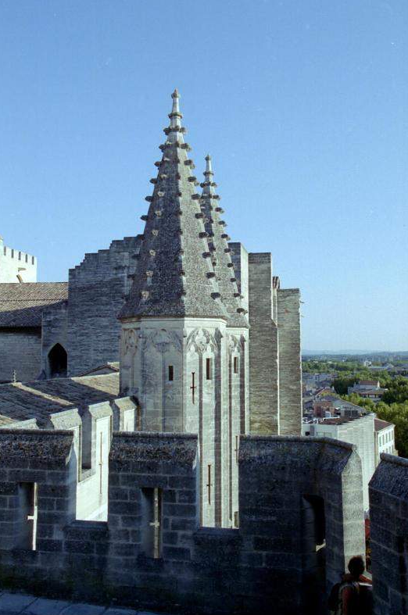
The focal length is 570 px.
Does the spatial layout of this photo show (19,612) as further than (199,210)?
No

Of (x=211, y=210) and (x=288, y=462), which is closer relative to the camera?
(x=288, y=462)

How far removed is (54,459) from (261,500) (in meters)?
2.67

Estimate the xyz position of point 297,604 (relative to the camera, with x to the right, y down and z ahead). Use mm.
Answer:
(1080, 3433, 6640)

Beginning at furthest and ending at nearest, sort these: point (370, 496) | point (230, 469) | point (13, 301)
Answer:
point (13, 301), point (230, 469), point (370, 496)

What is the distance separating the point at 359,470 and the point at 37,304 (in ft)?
89.9

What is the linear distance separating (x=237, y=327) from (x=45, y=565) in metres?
13.3

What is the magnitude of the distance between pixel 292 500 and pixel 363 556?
3.28 ft

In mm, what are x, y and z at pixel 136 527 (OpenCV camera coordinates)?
(-834, 2708, 7080)

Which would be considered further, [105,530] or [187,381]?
[187,381]

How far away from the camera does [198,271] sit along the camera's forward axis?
1618 cm

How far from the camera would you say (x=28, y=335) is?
2929 cm

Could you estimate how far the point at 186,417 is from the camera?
49.3 feet

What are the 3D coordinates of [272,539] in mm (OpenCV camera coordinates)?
(806, 2737, 6771)

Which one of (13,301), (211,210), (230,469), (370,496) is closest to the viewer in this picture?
(370,496)

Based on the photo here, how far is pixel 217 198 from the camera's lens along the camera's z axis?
78.7 feet

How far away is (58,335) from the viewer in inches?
1089

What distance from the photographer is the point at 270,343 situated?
25.9 metres

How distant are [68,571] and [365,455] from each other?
3285 centimetres

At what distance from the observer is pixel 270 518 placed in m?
6.83

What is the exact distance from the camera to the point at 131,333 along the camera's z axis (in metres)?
15.8

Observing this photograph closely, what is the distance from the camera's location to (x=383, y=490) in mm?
5919

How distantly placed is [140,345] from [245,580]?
915 centimetres
